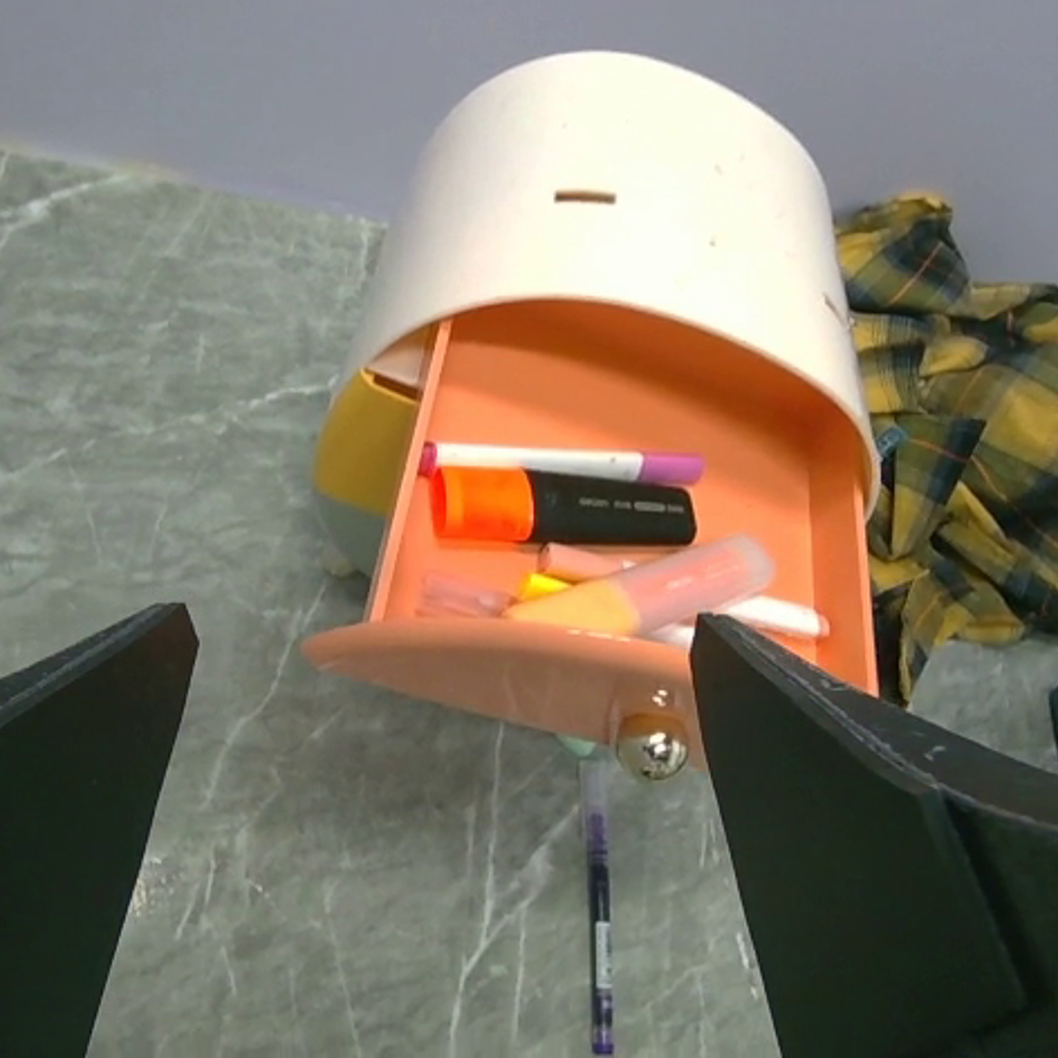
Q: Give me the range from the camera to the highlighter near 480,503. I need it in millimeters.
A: ~302 millimeters
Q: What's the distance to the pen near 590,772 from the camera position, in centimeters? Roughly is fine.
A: ~48 centimeters
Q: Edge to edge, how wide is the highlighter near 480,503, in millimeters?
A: ~24 millimeters
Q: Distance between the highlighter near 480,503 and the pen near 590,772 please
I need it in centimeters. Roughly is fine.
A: ~24 centimeters
